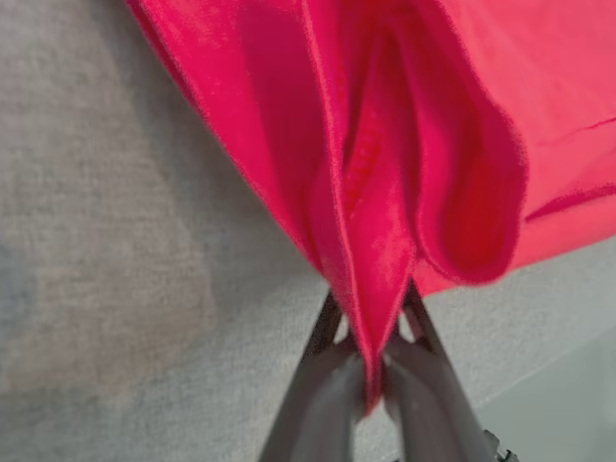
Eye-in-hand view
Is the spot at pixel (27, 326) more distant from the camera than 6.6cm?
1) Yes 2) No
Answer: 1
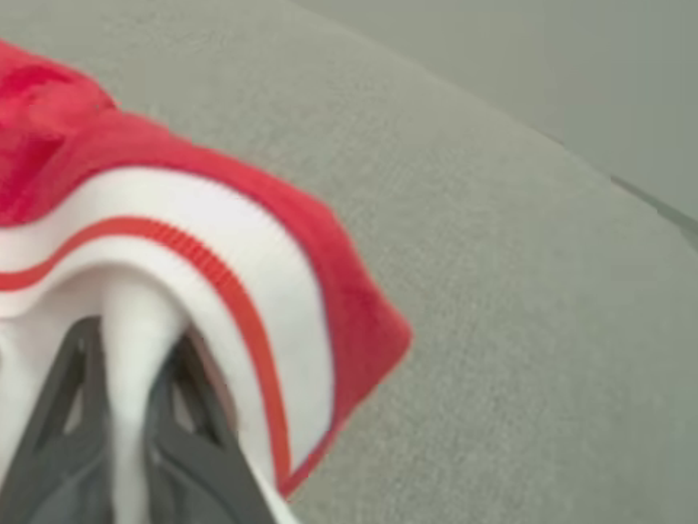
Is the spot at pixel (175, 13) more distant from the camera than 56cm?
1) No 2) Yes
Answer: 1
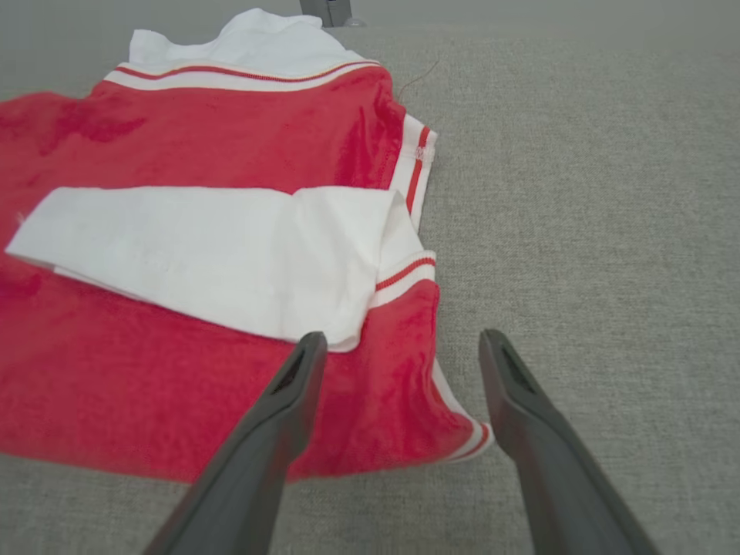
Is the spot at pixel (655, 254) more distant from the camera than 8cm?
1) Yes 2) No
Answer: 1
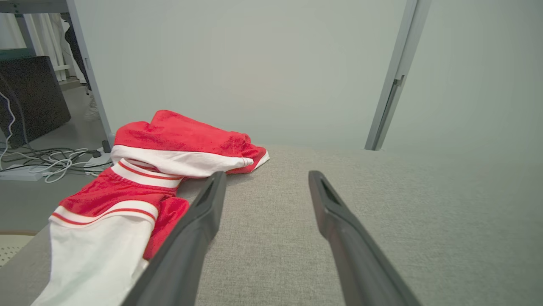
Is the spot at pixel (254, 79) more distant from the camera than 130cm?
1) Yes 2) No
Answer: 2
